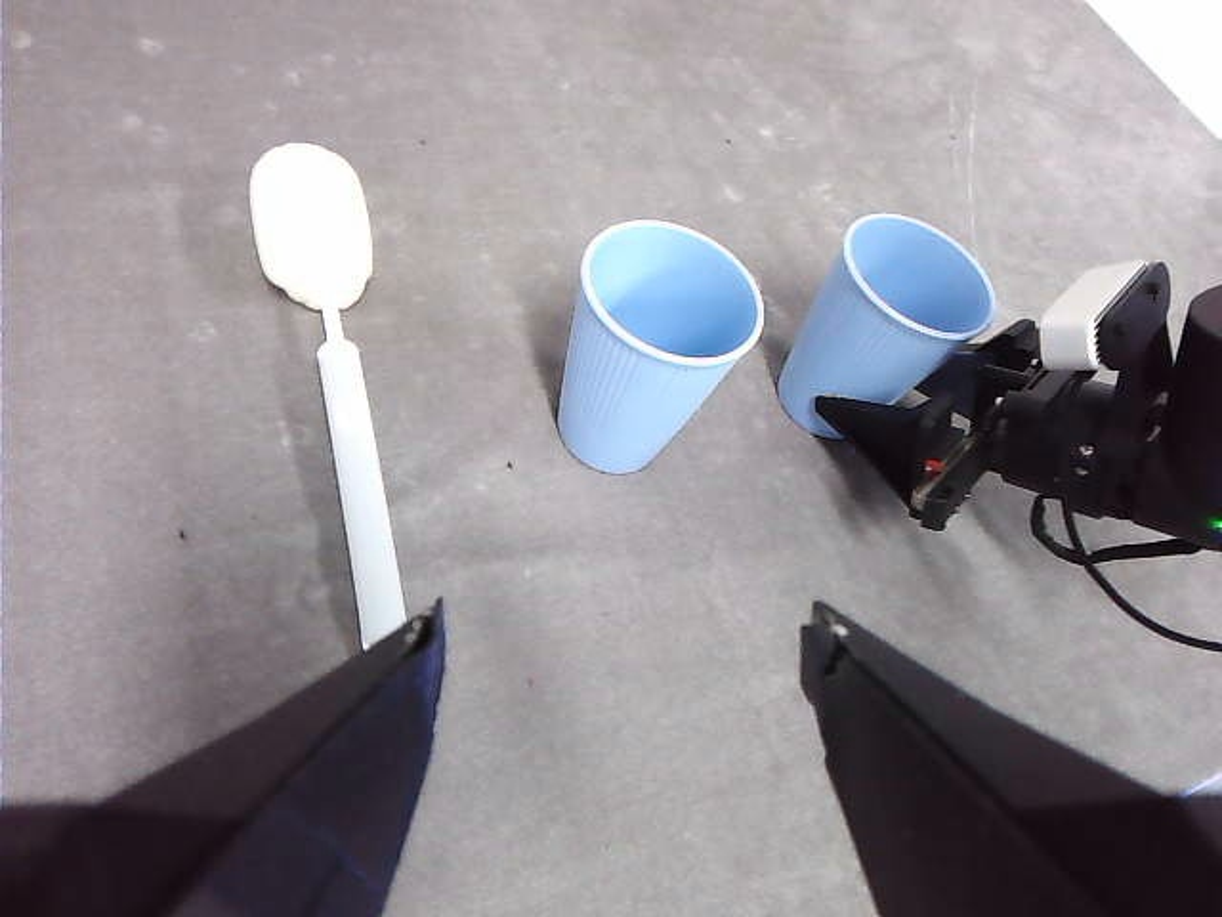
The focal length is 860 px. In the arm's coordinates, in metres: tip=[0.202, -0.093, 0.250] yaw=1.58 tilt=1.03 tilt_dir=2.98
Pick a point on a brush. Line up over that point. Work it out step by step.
Brush: at (354, 461)
Where the gripper would land: below the picture
Offset right in the picture ≈ -0.064 m
Offset up in the picture ≈ 0.181 m
Picture right, in the arm's axes = (cos(yaw), sin(yaw)) = (cos(1.58), sin(1.58)) = (-0.009, 1.000)
Picture up, in the arm's axes = (-sin(yaw), cos(yaw)) = (-1.000, -0.009)
Move = offset right × picture right + offset up × picture up = -0.064 × (-0.009, 1.000) + 0.181 × (-1.000, -0.009) = (-0.180, -0.066) m
Target = tip + move = (0.202, -0.093) + (-0.180, -0.066) = (0.022, -0.159) m
Distance to move = √((-0.180)² + (-0.066)²) = 0.192 m
Lined up to begin with (within 0.02 m)? 0.192 ≥ 0.02, so no
